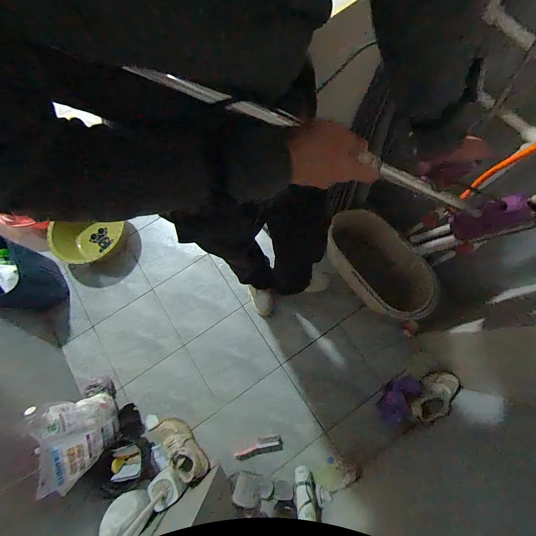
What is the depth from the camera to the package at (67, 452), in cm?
88.8
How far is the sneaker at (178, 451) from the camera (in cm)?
99.3
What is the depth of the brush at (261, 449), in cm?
102.4
